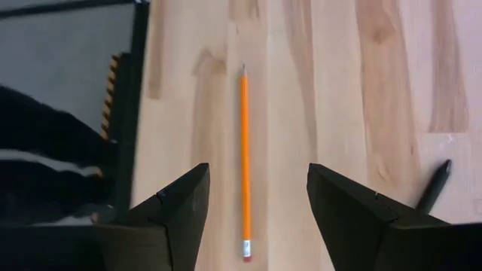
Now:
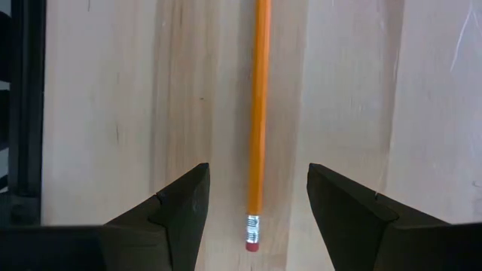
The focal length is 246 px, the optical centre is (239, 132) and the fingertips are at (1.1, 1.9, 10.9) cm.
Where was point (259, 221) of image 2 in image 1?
[250, 243]
